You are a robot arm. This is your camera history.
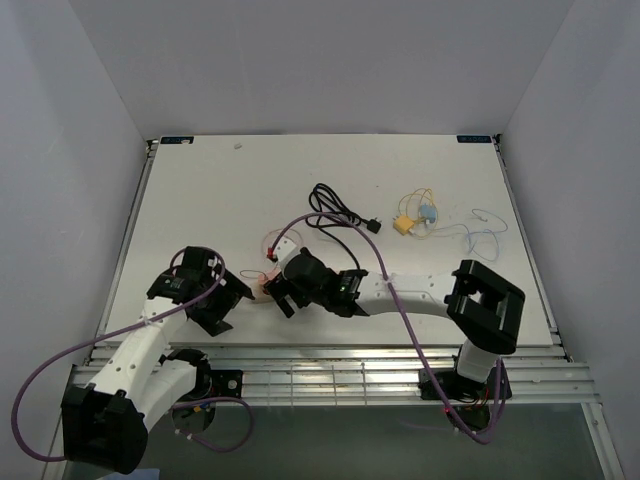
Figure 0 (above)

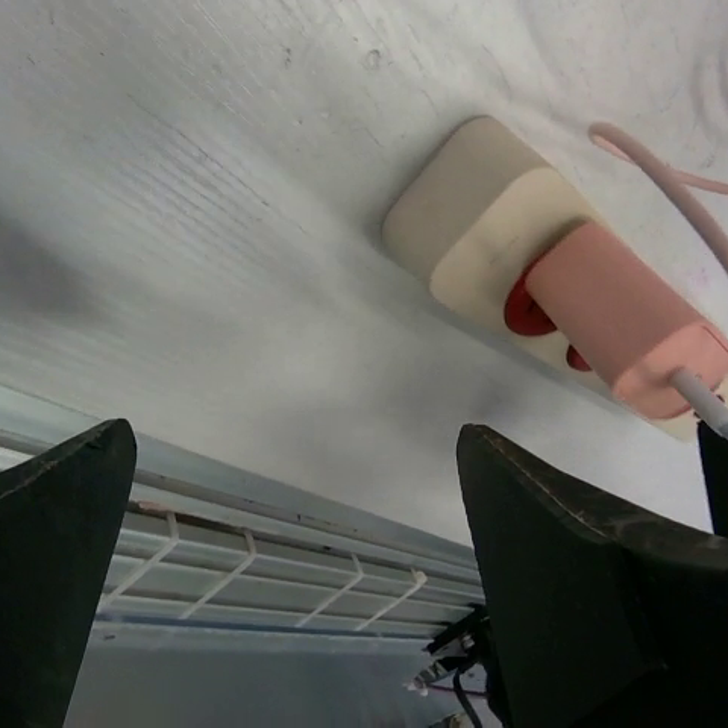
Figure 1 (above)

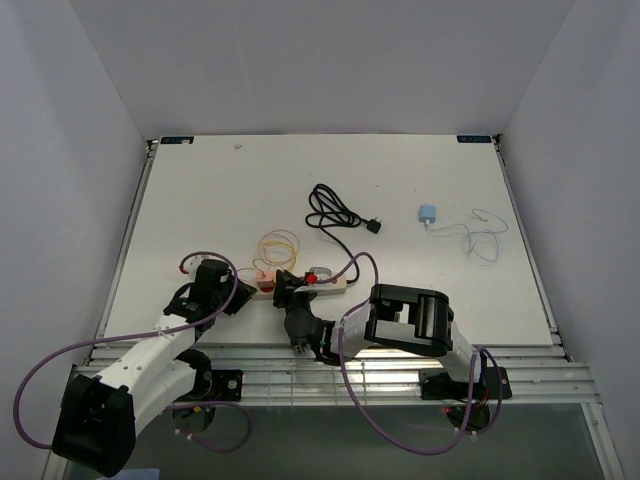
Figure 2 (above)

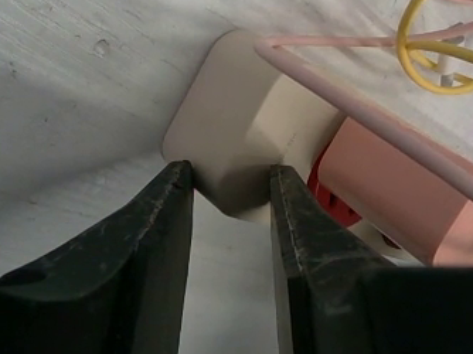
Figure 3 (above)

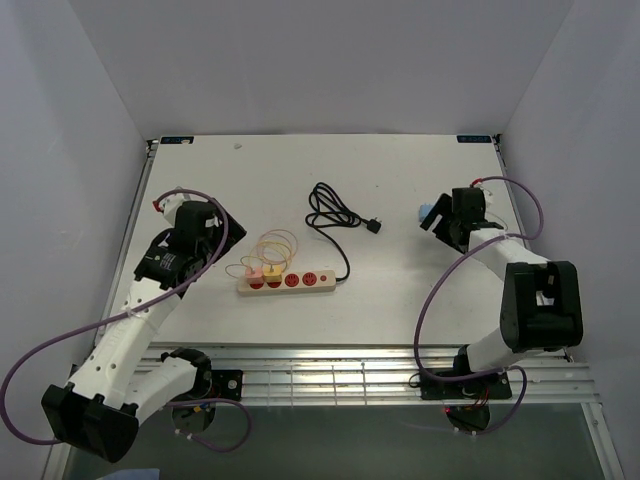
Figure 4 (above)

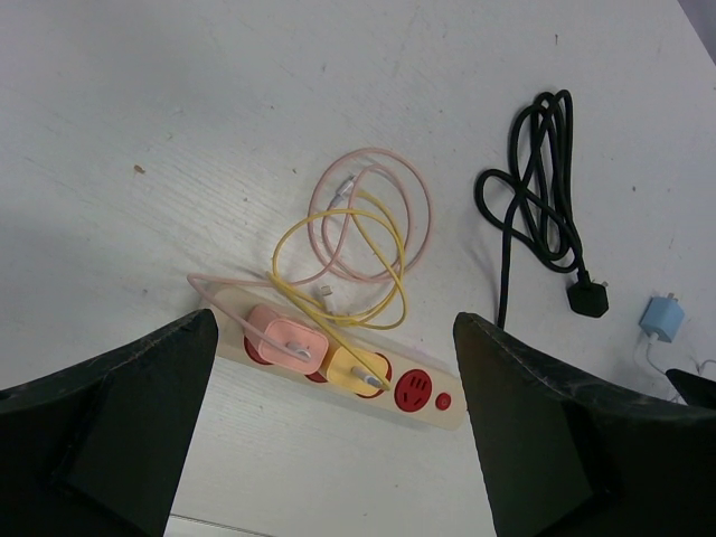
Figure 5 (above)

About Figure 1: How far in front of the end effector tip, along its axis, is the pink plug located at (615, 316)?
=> 2.2 centimetres or so.
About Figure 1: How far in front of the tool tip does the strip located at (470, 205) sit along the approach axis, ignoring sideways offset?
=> 4.8 centimetres or so.
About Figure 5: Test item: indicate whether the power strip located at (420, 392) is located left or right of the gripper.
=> That's right.
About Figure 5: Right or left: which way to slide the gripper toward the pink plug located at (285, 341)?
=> I'm going with left.
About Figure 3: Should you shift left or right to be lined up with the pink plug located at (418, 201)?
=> I'd say right.
